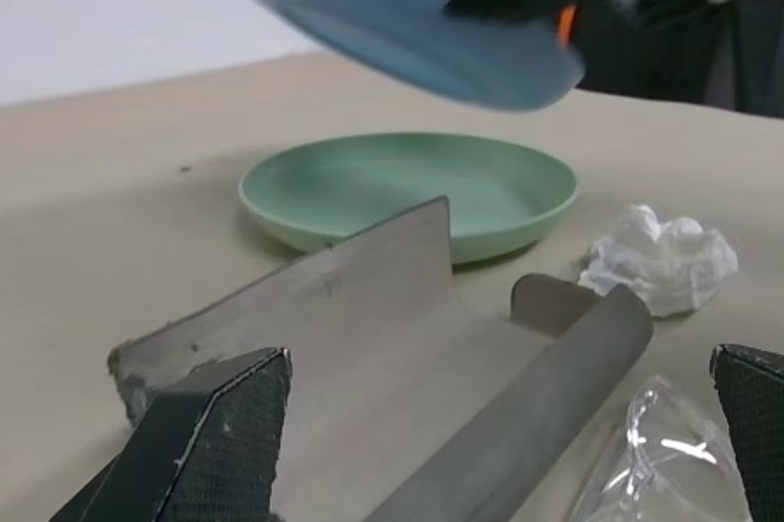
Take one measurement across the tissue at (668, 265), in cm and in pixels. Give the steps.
True span ≈ 6.0 cm
Opposite edges: (600, 238), (717, 285)
Apparent span = √((717 - 600)² + (285 - 238)²) = 126 px
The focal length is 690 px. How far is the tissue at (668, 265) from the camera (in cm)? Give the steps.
Distance from the camera = focal length × true span / apparent span = 690 × 6.0 / 126 = 32.9 cm
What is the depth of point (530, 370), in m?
0.210
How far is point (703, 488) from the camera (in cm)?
20.1
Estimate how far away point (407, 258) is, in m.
0.271
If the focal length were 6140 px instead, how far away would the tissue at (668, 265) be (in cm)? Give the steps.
Distance from the camera = focal length × true span / apparent span = 6140 × 6.0 / 126 = 292.4 cm
